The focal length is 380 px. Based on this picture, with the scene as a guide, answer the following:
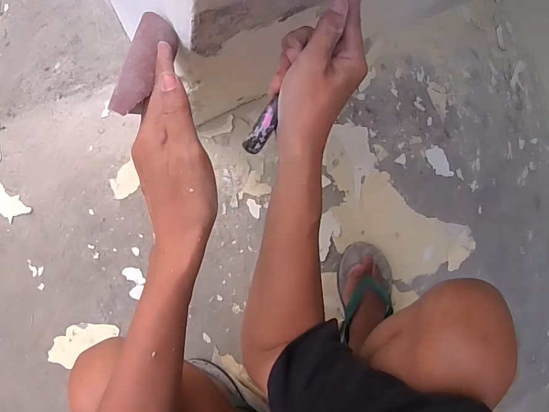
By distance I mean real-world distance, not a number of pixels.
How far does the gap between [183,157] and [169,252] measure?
0.063 m

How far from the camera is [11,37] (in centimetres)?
59.9

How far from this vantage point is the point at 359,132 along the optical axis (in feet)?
2.161

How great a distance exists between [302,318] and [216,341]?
32.4cm

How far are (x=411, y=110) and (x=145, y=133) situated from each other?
0.578 metres

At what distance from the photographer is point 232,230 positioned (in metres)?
0.621

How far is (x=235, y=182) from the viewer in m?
0.623

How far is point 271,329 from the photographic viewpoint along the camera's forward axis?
33.9cm

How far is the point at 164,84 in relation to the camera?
0.230 m

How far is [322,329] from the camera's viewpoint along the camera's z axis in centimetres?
34.0

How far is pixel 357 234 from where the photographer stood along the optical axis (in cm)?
65.8

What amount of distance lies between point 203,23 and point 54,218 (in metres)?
0.473

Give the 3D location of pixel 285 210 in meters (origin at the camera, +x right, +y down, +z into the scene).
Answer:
(0.009, 0.004, 0.312)

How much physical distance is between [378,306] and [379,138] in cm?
29.1

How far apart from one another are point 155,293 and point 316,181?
0.153 meters

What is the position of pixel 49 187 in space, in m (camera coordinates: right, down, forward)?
(-0.381, -0.030, 0.567)

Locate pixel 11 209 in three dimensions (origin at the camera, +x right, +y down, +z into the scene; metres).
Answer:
(-0.459, 0.009, 0.551)

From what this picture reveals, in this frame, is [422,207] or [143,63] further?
[422,207]

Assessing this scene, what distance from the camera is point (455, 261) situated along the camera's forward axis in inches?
27.16
